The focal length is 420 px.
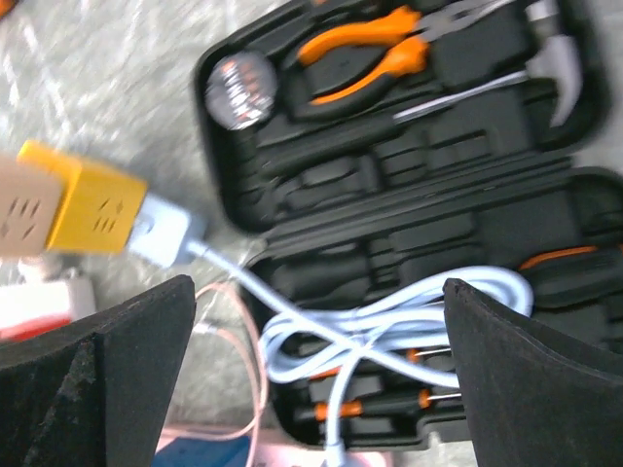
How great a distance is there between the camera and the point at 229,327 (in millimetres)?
348

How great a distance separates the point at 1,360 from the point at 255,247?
0.260 metres

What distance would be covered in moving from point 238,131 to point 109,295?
0.654 ft

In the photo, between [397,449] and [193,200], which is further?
[193,200]

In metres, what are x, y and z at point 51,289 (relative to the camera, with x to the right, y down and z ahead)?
(-0.233, 0.050, 0.388)

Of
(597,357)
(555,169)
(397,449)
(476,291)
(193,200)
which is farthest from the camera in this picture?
(193,200)

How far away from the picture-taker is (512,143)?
9.43 inches

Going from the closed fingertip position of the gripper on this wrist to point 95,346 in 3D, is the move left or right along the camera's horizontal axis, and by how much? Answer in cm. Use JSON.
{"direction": "left", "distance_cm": 4.7}

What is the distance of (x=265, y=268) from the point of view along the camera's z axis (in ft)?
1.008

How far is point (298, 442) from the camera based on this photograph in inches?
11.52

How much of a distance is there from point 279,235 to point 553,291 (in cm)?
17.2

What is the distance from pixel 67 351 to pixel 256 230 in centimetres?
22.6

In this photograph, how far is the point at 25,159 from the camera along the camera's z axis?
280 millimetres

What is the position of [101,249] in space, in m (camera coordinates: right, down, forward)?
(-0.151, 0.012, 0.311)

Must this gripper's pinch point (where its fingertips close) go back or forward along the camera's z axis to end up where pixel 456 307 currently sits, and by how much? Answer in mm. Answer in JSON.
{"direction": "back", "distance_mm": 20}

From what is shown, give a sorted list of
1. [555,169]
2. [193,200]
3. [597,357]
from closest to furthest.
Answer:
[597,357] → [555,169] → [193,200]

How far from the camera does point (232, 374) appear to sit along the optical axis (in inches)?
13.75

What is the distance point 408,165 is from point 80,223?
22.0cm

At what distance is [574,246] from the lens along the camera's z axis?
0.779 feet

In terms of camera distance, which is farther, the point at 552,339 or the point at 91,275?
the point at 91,275

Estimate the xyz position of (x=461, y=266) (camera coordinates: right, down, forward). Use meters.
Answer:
(0.093, 0.020, 0.257)

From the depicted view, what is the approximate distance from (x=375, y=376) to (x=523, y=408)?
0.205 m

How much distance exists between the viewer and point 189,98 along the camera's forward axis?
0.348m

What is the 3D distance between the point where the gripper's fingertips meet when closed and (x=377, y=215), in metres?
0.133

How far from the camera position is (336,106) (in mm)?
276

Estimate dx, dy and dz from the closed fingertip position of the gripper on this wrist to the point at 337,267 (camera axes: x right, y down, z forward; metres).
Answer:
(0.015, 0.005, 0.136)
